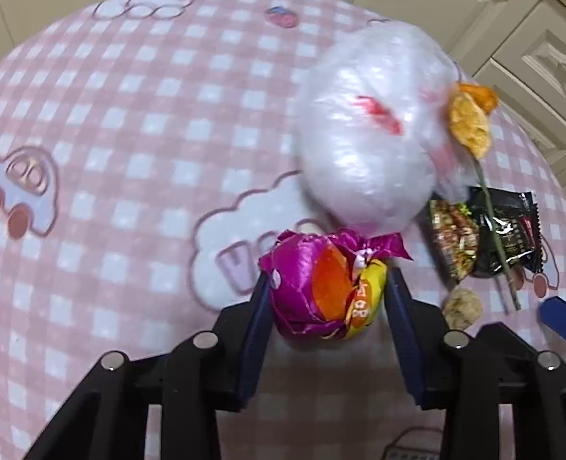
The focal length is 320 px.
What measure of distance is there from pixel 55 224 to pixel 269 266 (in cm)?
10.4

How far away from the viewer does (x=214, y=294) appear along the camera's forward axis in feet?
0.42

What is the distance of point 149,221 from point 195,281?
33 mm

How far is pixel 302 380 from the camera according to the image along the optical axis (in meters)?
0.12

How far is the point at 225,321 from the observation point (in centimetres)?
9.4

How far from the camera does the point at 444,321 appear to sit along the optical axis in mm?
85

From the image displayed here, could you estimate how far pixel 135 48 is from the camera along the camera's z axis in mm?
158

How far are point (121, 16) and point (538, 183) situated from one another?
32.4 cm

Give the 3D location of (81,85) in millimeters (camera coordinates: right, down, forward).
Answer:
(-121, -78, 146)

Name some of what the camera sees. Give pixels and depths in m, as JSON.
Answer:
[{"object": "black snack packet", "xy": [503, 230], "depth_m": 0.142}, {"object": "orange peel", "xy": [469, 121], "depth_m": 0.132}, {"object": "pink checked tablecloth", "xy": [65, 173], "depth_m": 0.131}, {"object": "white plastic bag", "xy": [373, 142], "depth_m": 0.115}]

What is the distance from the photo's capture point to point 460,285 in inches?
5.76

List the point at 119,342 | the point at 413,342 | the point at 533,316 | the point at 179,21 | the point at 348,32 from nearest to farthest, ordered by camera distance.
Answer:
the point at 413,342 → the point at 119,342 → the point at 533,316 → the point at 179,21 → the point at 348,32

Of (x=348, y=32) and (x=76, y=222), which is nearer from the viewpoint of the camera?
(x=76, y=222)

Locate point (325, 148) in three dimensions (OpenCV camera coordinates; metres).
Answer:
(0.016, -0.031, 0.119)

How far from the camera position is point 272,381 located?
0.397 ft

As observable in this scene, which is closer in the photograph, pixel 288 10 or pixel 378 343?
pixel 378 343

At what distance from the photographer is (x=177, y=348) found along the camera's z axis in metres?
0.08

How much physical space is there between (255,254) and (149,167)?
0.06 metres
